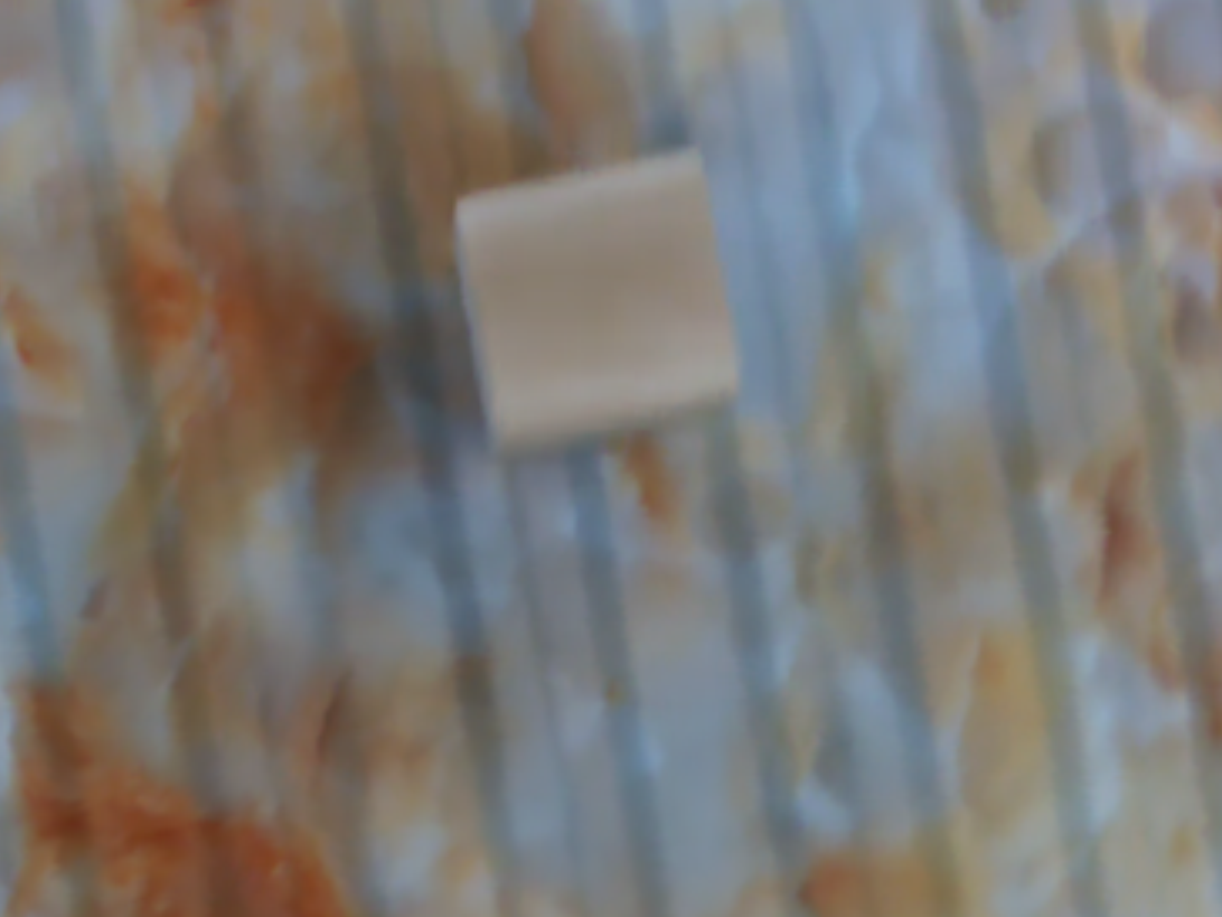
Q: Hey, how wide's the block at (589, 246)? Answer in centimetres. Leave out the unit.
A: 6.3
